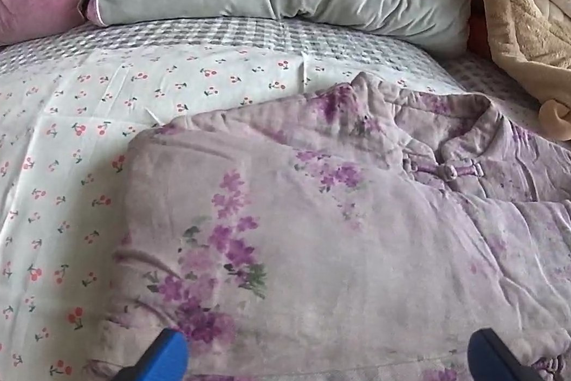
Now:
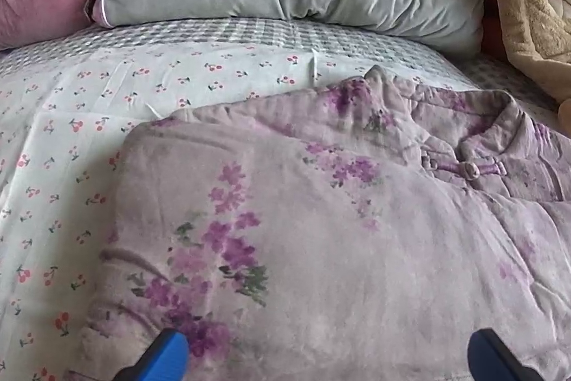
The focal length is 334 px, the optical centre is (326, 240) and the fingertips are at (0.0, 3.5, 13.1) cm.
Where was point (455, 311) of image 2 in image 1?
[428, 302]
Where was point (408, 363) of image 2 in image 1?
[386, 346]
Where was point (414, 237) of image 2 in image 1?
[393, 237]
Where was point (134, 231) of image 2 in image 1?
[146, 234]
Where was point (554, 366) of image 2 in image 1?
[518, 353]
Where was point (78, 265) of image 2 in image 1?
[88, 264]
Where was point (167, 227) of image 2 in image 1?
[176, 231]
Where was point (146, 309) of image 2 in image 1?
[161, 303]
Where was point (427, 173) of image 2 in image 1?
[407, 175]
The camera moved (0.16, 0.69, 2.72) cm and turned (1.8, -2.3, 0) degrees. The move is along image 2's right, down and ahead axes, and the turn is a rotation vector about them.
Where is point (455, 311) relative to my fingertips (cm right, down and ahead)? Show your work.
In image 1: (428, 302)
Lens distortion: too large to triangulate
Estimated depth ~ 17.0 cm
Right of the camera ~ 7.0 cm
Down from the camera ~ 3.9 cm
From the fingertips = (right, down, depth) - fingertips = (7.0, 3.9, 17.0) - (0.0, 3.5, 13.1) = (7.0, 0.4, 3.9) cm
Between the fingers? no
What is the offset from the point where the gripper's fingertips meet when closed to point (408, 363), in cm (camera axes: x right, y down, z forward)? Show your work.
In image 1: (386, 346)
Lens distortion: small
Without the rotation = (386, 346) rotated by (-1.8, 2.3, 0) degrees = (401, 359)
Parallax in x = 401 - 408 = -7 px, too small to triangulate
Estimated depth ~ 14.5 cm
Right of the camera ~ 3.8 cm
Down from the camera ~ 5.7 cm
From the fingertips = (right, down, depth) - fingertips = (3.8, 5.7, 14.5) - (0.0, 3.5, 13.1) = (3.8, 2.2, 1.4) cm
Between the fingers? no
